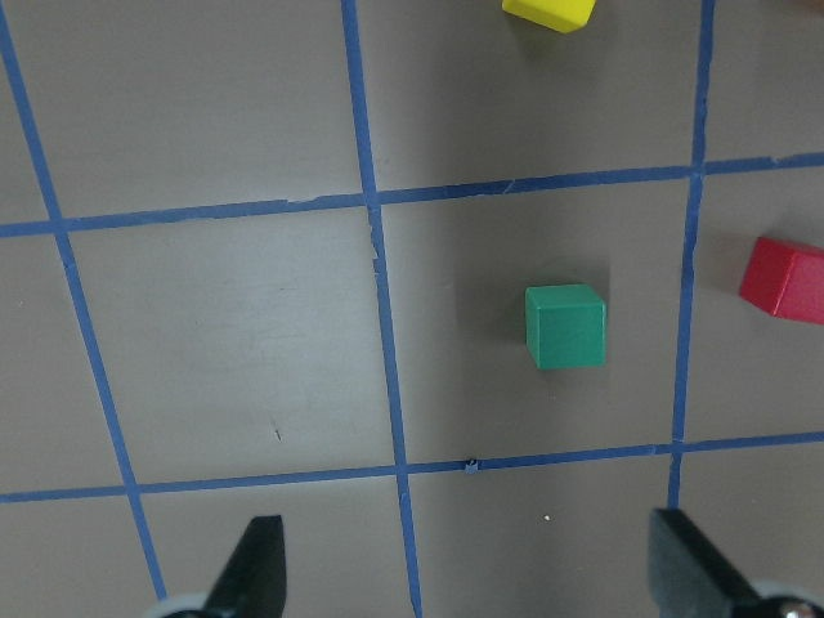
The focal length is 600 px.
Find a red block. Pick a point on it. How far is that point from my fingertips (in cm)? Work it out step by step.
Where the fingertips would meet: at (461, 525), depth ≈ 16.0 cm
Red block: at (782, 283), depth ≈ 42.3 cm
Ahead = object depth - fingertip depth = 42.3 - 16.0 = 26.3 cm
Right of the fingertips ≈ 24.8 cm
Down from the fingertips ≈ -7.7 cm
Total distance = √(ahead² + right² + down²) = √(26.3² + 24.8² + (-7.7)²) = 37.0 cm
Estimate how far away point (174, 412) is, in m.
0.508
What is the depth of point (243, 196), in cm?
44.7
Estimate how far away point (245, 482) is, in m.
0.530
